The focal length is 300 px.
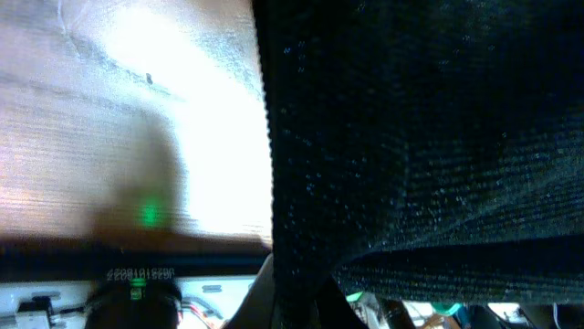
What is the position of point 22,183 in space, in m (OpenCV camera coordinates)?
(-0.164, 0.011, 0.177)

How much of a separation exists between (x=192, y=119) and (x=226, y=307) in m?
0.17

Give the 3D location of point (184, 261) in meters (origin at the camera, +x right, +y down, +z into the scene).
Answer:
(-0.091, 0.080, 0.246)

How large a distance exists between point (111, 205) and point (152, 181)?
0.113 ft

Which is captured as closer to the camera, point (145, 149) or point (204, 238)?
point (145, 149)

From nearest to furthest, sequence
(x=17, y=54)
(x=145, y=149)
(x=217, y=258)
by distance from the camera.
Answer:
(x=17, y=54)
(x=145, y=149)
(x=217, y=258)

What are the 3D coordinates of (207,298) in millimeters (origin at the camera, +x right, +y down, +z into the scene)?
(-73, 111, 247)

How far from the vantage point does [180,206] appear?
218mm

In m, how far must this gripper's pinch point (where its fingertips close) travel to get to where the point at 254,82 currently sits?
0.12

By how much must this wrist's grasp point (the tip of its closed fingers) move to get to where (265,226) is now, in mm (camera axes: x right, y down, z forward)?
(-23, 18, 159)

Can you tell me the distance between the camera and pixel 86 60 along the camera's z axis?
147 millimetres

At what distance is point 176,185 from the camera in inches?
8.13

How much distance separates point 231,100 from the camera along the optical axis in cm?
17.9

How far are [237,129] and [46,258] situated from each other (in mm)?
170

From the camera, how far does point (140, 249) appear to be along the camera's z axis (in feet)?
0.77

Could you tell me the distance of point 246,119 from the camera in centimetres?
18.9

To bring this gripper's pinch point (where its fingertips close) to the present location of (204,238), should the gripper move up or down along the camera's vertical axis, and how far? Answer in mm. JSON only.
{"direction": "down", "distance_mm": 27}

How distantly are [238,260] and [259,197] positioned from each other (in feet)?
0.24

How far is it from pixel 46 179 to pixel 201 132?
0.10 metres

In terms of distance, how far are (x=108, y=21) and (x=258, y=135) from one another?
0.329ft

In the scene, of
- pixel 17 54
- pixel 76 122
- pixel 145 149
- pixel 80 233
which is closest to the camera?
pixel 17 54

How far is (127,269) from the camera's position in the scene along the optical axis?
0.727ft

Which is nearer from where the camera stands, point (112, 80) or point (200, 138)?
point (112, 80)

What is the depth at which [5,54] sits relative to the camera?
137 mm

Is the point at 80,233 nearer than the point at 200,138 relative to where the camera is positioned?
No

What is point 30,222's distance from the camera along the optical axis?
195mm
